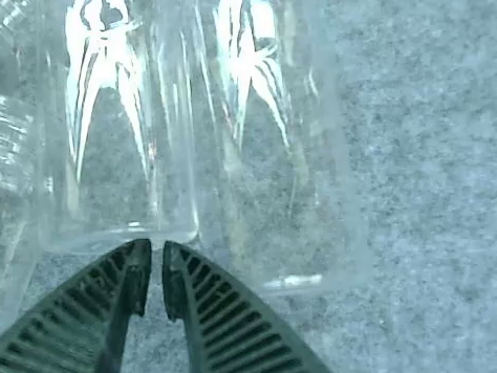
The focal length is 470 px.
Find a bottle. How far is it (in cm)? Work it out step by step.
Location: (119, 169)
Endpoints: (45, 84), (178, 80)
Size in pixels = √((178 − 45)² + (84 − 80)²) = 133 px
Physical size ≈ 4.6 cm
Distance = focal length × physical size / size in pixels = 470 × 4.6 / 133 = 16.3 cm
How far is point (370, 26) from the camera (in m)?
0.16
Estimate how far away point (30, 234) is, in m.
0.15
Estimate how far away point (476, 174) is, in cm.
14.3
